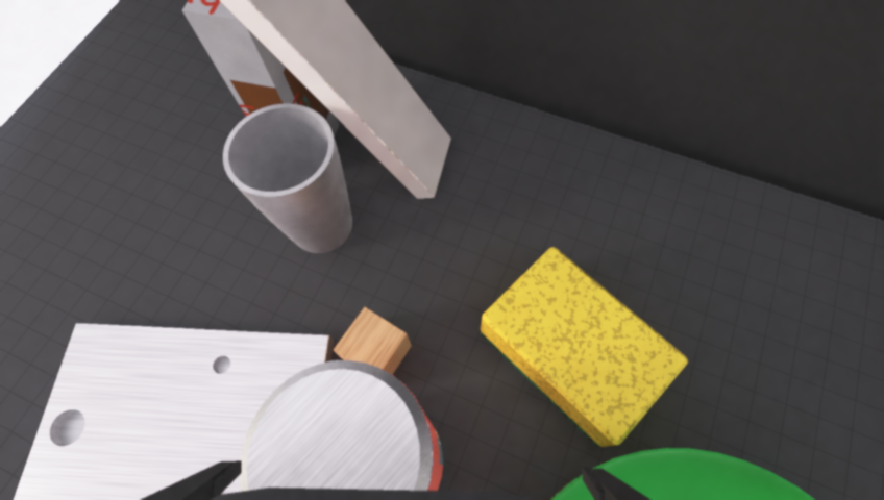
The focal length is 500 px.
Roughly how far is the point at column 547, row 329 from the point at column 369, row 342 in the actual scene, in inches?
4
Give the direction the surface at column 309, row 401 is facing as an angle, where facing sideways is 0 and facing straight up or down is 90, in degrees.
90
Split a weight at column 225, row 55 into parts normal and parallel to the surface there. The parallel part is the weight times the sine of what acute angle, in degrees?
90
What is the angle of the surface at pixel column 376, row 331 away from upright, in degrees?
90
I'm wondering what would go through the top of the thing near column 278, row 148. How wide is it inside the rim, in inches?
2
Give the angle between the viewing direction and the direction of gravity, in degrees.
24
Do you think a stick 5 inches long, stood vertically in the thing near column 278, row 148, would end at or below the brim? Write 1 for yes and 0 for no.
0
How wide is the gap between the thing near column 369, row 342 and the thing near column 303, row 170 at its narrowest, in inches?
2
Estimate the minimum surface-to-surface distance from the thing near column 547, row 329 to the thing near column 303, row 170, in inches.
4
